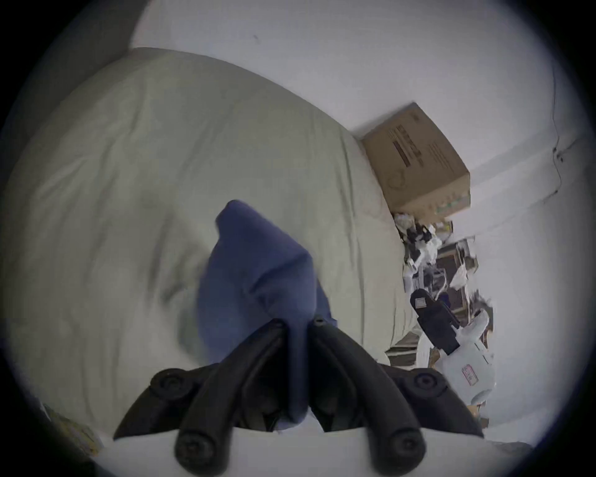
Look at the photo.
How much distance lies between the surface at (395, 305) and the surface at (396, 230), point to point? 40.8 cm
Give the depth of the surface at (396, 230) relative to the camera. 81.4 cm
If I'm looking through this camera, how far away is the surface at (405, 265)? 75.1 cm
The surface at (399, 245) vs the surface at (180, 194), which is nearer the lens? The surface at (180, 194)
